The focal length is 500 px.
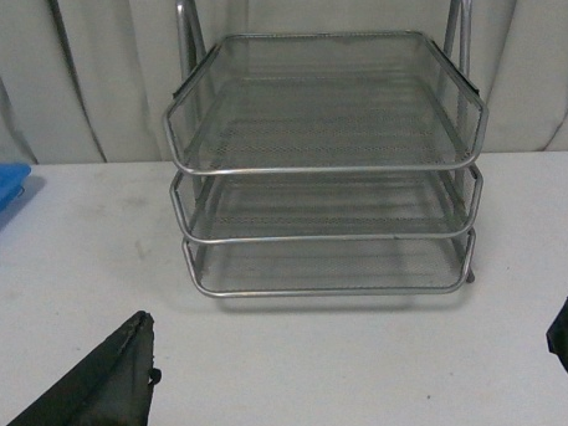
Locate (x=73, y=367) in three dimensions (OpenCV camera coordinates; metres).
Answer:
(-0.035, 0.026, 0.084)

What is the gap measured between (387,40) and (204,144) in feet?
1.101

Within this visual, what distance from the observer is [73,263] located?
0.558 m

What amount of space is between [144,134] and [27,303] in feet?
1.020

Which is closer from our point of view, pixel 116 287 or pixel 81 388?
pixel 81 388

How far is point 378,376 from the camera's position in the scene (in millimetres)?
406

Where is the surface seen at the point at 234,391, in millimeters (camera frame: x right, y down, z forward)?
(-40, 144, 403)

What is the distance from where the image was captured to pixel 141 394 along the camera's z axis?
0.094 m

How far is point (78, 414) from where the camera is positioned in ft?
0.249

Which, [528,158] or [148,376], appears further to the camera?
[528,158]

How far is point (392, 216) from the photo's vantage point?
0.598 metres

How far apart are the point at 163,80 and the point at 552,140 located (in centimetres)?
56.1

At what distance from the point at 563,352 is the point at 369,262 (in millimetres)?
438

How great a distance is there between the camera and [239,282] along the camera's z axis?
0.516 meters

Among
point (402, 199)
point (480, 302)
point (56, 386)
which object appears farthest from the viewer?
point (402, 199)

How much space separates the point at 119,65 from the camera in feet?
2.197

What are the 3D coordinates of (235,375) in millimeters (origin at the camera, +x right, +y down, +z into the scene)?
(-40, 136, 416)

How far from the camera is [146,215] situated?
2.072 ft

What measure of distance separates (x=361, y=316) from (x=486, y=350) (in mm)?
113

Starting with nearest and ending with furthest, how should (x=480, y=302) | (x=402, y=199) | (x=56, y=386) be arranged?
(x=56, y=386)
(x=480, y=302)
(x=402, y=199)

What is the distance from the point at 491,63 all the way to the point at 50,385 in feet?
2.275

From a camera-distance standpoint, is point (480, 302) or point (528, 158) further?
point (528, 158)

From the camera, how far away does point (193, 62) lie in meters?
0.625
